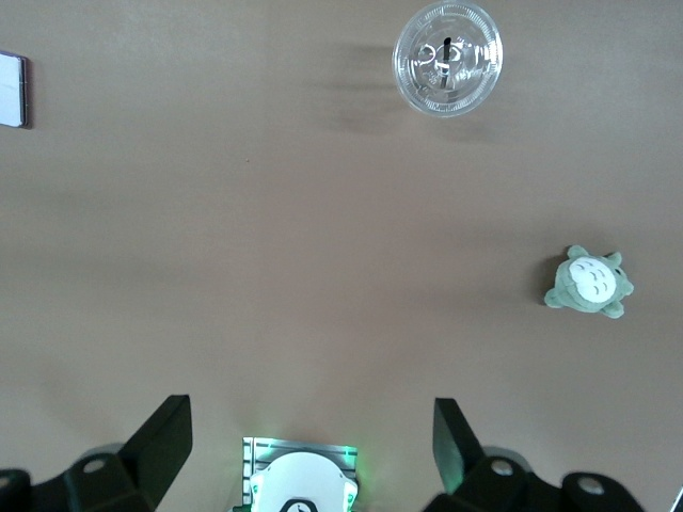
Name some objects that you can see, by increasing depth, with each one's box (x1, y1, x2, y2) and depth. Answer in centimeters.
- clear glass bowl: [393, 0, 503, 117]; 37.1 cm
- green plush toy: [544, 245, 634, 319]; 53.3 cm

